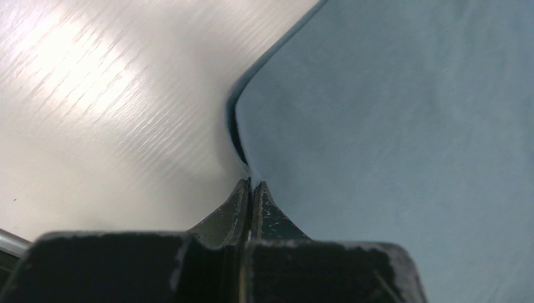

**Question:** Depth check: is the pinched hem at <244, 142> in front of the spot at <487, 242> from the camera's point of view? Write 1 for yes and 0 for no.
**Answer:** 1

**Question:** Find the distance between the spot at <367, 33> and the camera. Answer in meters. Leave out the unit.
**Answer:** 0.171

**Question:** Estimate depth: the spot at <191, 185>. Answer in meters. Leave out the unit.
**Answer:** 0.182

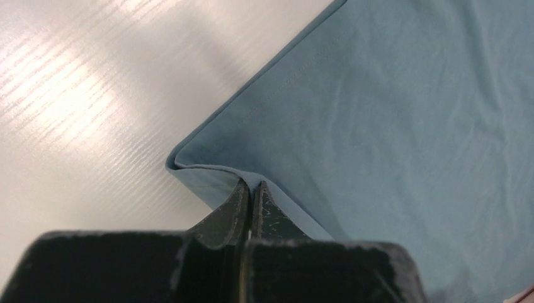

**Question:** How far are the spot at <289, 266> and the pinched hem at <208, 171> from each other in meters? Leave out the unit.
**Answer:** 0.174

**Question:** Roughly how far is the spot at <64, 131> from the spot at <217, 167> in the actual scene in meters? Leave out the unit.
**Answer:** 0.102

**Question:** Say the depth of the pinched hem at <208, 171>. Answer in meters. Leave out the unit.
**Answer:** 0.199

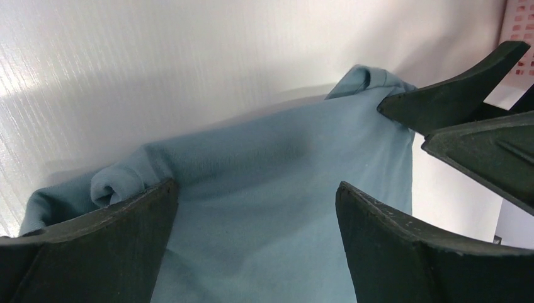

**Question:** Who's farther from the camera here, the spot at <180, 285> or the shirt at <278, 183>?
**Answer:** shirt at <278, 183>

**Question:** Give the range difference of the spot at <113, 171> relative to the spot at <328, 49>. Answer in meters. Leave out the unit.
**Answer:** -0.066

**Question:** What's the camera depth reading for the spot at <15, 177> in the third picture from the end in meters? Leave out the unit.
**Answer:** 0.150

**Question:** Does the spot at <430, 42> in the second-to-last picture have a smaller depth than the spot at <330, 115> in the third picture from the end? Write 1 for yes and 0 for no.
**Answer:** 0

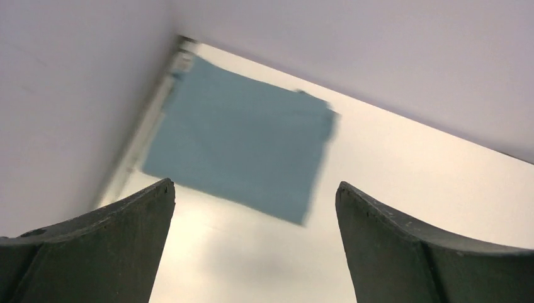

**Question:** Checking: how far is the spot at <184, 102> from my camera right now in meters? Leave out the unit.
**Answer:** 0.487

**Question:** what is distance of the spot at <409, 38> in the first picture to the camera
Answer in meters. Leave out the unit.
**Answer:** 0.179

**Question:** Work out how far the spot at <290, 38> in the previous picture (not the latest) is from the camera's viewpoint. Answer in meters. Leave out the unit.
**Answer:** 0.176

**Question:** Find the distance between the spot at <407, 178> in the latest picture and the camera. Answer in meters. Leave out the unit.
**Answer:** 0.499

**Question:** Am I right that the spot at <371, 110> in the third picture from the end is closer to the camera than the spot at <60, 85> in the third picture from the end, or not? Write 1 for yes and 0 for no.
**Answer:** 0

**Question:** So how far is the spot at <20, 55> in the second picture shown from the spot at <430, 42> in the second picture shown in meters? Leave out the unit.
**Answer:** 0.302

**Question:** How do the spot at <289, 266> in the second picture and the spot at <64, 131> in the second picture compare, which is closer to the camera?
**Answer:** spot at <289, 266> in the second picture

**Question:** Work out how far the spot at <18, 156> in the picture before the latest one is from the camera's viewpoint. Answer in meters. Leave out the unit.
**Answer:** 0.115

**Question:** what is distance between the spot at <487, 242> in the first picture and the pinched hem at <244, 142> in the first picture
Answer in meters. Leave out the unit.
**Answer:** 0.340

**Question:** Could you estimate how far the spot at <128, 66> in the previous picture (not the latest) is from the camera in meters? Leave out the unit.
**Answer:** 0.129

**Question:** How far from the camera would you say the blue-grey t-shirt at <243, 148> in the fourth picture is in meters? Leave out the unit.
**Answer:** 0.475

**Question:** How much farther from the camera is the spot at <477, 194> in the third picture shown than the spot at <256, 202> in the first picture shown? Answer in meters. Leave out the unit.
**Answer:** 0.362

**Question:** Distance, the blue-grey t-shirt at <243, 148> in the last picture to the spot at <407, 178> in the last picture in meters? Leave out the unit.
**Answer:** 0.308

